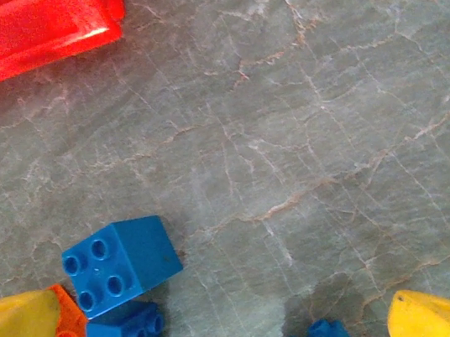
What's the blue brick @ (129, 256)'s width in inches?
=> 1.2
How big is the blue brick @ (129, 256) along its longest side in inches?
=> 1.9
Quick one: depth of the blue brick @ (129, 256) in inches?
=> 5.3
